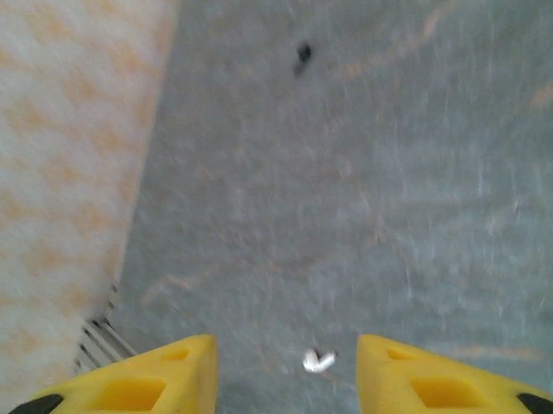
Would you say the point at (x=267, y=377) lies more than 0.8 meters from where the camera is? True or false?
false

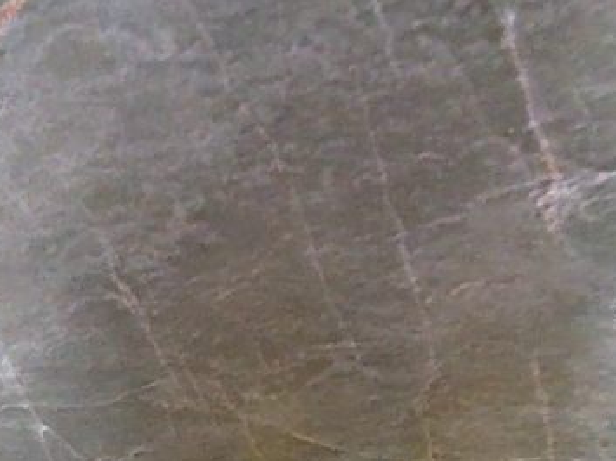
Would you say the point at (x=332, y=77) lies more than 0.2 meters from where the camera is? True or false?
false

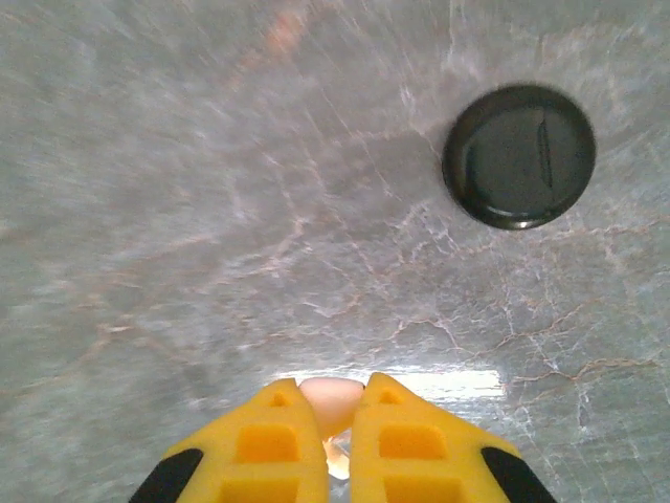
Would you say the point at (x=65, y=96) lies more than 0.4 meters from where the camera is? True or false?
false

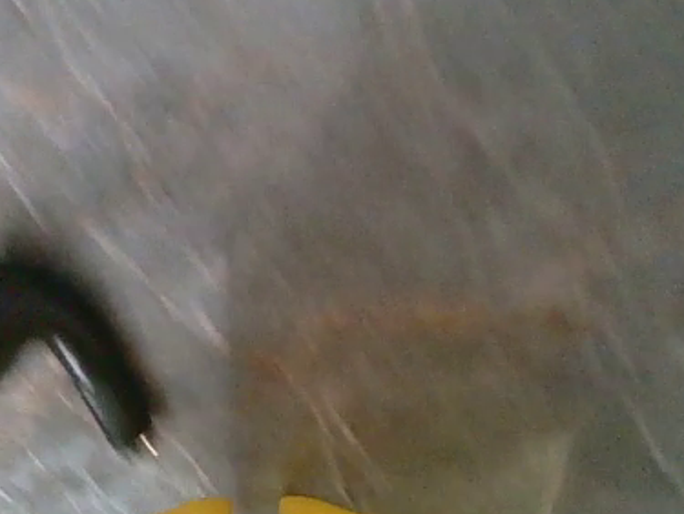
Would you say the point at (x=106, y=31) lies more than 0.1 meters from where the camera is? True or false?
false

